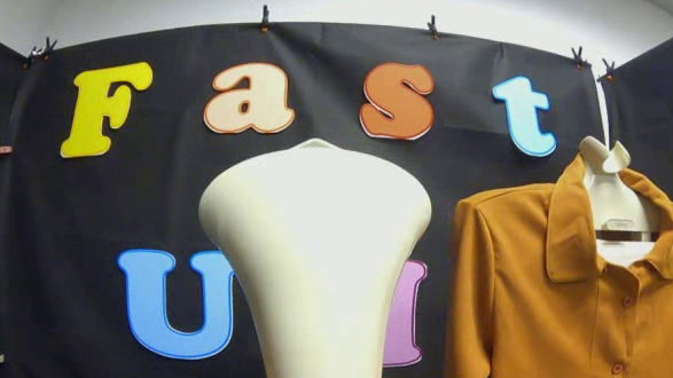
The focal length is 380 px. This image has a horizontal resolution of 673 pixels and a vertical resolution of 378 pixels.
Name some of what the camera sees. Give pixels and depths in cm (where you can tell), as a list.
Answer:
- rust-orange shirt (573, 340): 33.3 cm
- garment steamer (322, 305): 10.8 cm
- white hanger (611, 196)

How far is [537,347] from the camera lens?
0.334m

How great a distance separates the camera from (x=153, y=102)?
94.9 centimetres

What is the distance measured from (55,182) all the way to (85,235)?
219 millimetres

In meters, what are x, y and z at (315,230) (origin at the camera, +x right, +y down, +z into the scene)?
(-0.006, 0.015, 0.116)

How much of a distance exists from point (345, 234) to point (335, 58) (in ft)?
3.305

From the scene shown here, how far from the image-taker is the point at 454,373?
354 mm

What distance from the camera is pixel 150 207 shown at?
34.61 inches

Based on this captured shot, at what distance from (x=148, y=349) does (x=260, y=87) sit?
2.802ft

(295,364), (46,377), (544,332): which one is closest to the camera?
(295,364)

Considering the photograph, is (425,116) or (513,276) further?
(425,116)

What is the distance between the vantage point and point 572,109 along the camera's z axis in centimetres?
106.6

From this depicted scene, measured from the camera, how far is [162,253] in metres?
0.853

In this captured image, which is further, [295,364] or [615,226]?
[615,226]

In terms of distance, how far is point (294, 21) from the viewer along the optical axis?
1.075 m

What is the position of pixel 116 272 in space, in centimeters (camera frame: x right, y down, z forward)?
(-57.2, 23.2, 83.2)

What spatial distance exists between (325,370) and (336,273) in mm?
35

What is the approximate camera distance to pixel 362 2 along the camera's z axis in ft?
3.677
